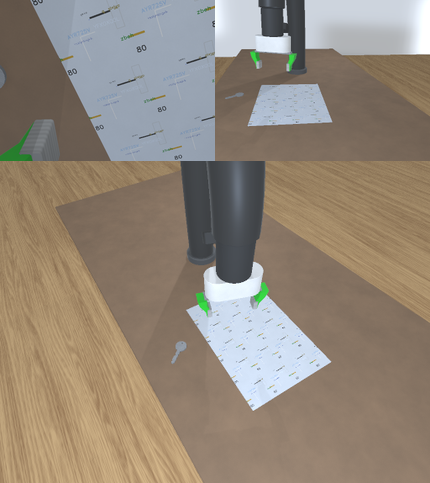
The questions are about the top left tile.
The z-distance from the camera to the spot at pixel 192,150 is 25 centimeters.
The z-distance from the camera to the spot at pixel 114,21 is 20 centimeters.
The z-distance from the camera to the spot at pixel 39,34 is 21 centimeters.
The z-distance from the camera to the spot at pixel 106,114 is 24 centimeters.
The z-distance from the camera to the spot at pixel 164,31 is 20 centimeters.
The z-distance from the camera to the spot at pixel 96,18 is 20 centimeters.
